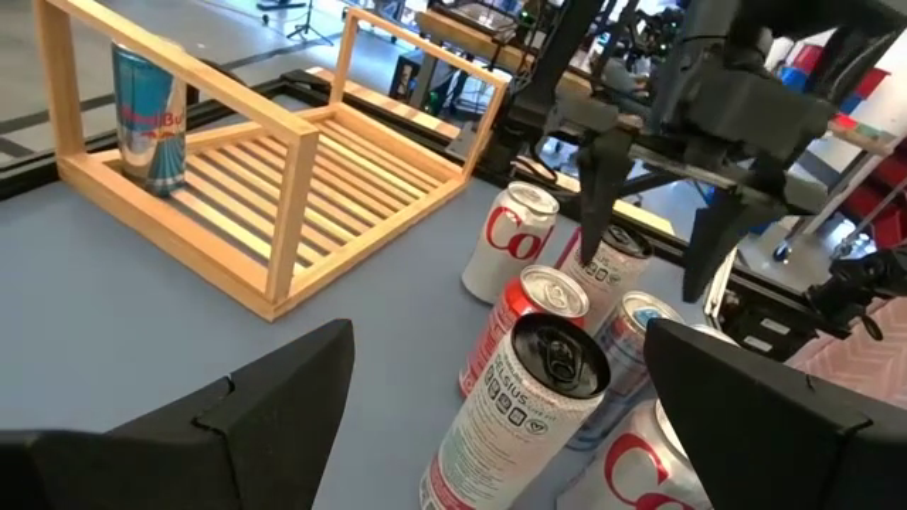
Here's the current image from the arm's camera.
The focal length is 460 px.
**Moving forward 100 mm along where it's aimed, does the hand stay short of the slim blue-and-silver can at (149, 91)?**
yes

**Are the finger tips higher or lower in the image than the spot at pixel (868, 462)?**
higher

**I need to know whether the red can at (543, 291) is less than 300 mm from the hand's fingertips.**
yes

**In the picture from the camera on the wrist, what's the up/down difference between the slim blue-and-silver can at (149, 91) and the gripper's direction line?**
up by 58 mm

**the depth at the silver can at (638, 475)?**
about 262 mm

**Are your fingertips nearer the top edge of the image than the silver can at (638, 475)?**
yes

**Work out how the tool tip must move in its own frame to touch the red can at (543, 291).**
right by 49 mm, down by 75 mm, forward by 198 mm

